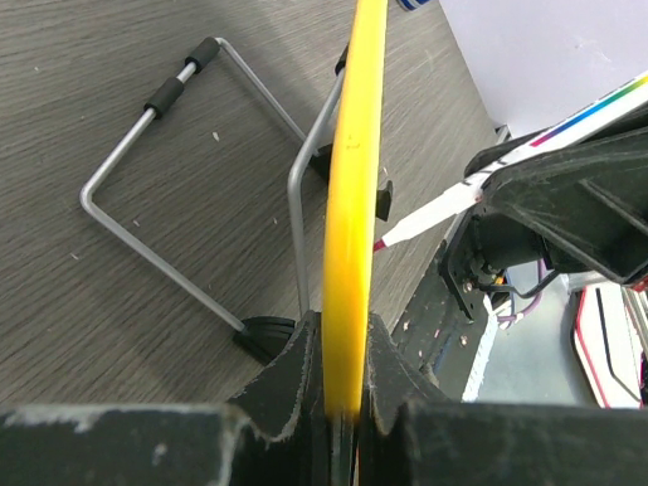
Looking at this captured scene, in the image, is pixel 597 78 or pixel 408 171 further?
pixel 597 78

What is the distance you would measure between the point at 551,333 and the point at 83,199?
0.66 m

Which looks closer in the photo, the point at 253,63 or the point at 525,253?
the point at 253,63

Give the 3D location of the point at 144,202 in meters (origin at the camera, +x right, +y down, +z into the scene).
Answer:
(-0.087, -0.020, 0.246)

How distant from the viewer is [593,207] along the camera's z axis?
18.8cm

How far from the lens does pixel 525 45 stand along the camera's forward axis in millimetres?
679

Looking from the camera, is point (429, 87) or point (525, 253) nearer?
point (525, 253)

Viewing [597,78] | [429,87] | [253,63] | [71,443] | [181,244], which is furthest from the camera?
[597,78]

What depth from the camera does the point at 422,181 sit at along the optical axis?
49.5 cm

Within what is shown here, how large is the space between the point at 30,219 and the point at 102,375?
7.0cm

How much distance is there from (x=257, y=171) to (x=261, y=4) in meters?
0.14

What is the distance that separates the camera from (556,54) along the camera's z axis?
667mm

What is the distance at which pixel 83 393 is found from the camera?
20.1cm

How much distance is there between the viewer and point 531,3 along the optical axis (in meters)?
0.65

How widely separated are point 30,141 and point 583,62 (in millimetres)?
681

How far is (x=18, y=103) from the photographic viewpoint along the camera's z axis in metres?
0.21

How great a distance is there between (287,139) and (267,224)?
7.2 centimetres

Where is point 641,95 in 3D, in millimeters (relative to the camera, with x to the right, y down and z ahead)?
(112, -52, 168)

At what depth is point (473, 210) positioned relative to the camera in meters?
0.55

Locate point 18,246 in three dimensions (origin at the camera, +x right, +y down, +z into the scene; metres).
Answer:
(-0.119, 0.001, 0.198)

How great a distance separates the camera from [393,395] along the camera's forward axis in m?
0.08

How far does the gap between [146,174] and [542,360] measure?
1.868ft

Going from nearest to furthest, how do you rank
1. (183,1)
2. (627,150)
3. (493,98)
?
(627,150) → (183,1) → (493,98)
